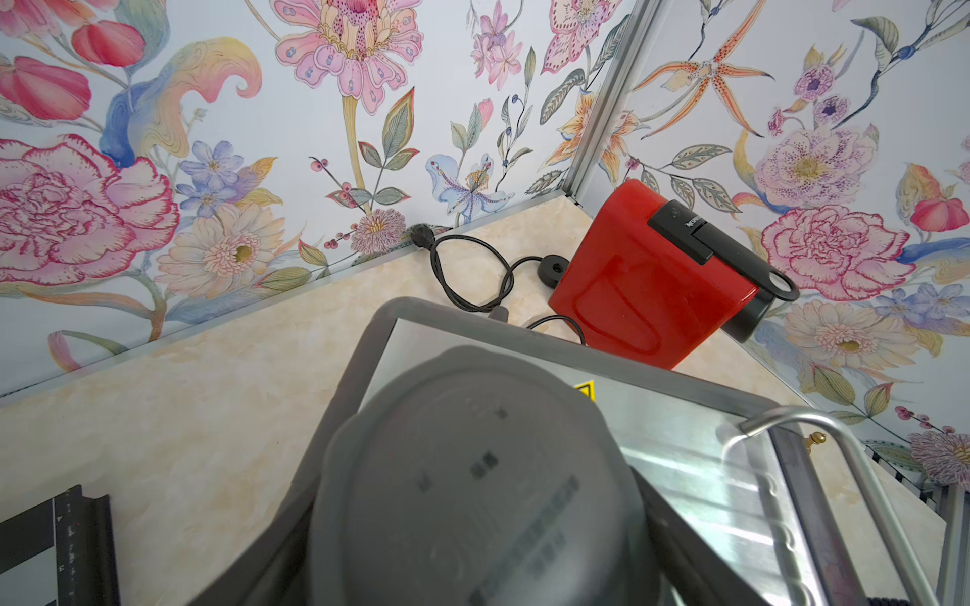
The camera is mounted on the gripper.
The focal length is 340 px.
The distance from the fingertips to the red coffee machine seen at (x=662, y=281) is 0.365 m.
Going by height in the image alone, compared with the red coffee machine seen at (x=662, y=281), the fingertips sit lower.
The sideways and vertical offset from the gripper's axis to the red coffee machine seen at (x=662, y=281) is 0.208 m right and 0.074 m down.
